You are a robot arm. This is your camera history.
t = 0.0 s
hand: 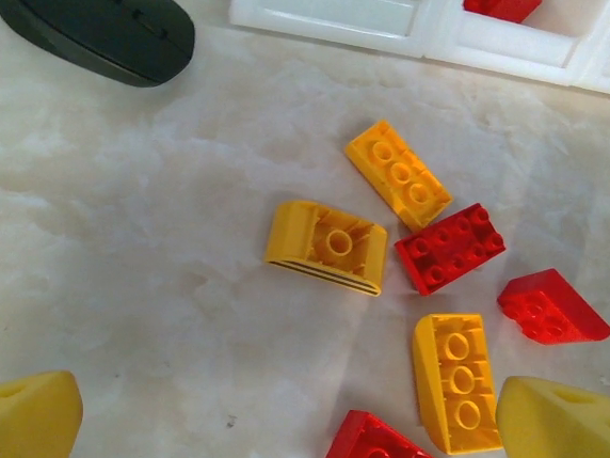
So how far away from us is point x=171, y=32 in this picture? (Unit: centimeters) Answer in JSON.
{"result_cm": 21.8}

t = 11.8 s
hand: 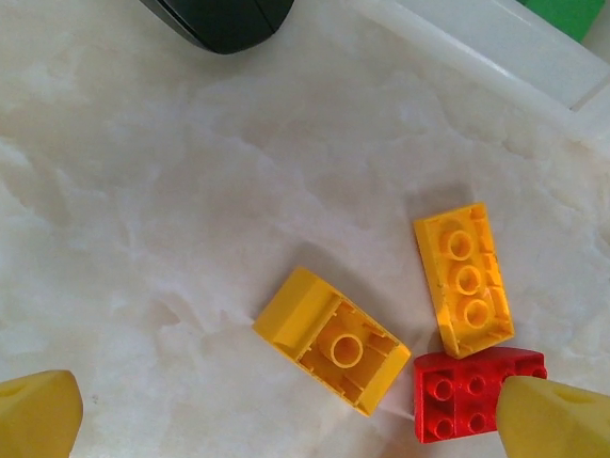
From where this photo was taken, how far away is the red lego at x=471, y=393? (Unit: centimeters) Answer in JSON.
{"result_cm": 17.6}

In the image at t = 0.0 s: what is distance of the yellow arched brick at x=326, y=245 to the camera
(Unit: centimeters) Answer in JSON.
{"result_cm": 20.4}

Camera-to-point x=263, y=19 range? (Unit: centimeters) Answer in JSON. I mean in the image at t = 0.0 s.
{"result_cm": 22.7}

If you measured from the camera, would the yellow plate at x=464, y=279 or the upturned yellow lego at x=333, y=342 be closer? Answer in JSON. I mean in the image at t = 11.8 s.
{"result": "upturned yellow lego"}

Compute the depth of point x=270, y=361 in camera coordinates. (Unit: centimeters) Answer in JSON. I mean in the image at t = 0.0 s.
{"result_cm": 19.8}

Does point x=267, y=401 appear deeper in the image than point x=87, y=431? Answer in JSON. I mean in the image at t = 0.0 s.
{"result": true}

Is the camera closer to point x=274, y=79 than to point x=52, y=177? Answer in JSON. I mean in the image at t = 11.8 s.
{"result": false}

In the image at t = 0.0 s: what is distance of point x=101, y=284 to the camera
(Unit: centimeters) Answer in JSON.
{"result_cm": 18.4}

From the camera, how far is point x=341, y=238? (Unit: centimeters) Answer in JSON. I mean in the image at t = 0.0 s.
{"result_cm": 21.1}

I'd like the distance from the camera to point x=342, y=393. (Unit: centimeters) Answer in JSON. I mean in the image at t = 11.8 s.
{"result_cm": 15.9}

